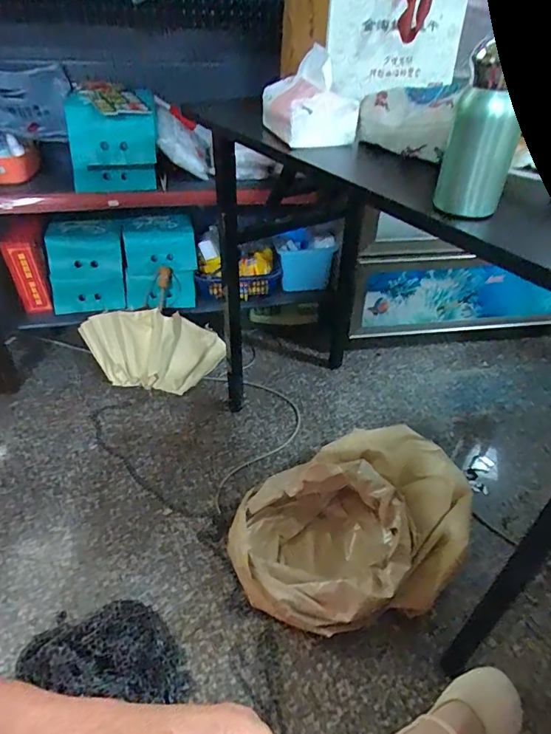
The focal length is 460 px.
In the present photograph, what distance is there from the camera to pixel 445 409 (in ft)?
4.266

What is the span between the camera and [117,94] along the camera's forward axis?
1.153m

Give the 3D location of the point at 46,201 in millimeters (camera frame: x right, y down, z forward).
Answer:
(-584, -420, 1162)

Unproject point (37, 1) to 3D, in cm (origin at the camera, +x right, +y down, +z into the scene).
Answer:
(-56.1, -86.2, 107.6)

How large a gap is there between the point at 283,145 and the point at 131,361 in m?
0.815

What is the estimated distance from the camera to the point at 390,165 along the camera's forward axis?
0.582 m

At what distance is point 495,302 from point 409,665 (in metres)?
1.041

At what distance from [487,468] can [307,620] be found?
60.4cm

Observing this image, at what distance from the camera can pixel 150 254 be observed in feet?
4.484

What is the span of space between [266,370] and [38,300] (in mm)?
718

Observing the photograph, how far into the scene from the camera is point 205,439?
118.8 cm

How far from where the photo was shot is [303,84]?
580 millimetres

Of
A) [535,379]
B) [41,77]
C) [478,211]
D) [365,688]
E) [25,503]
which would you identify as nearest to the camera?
[478,211]

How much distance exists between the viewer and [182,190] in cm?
125.5

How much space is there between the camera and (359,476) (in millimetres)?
906

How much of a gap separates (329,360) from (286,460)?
42.1cm

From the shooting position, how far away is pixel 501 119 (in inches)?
14.67

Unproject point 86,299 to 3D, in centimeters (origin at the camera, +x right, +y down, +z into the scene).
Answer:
(-56.9, -20.4, 137.7)

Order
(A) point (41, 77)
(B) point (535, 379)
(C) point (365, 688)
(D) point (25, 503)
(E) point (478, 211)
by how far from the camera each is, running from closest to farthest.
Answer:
1. (E) point (478, 211)
2. (C) point (365, 688)
3. (D) point (25, 503)
4. (A) point (41, 77)
5. (B) point (535, 379)

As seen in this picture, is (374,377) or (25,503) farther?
(374,377)

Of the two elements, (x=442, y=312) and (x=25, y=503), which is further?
(x=442, y=312)

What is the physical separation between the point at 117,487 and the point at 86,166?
2.681 feet

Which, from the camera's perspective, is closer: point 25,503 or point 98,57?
point 25,503
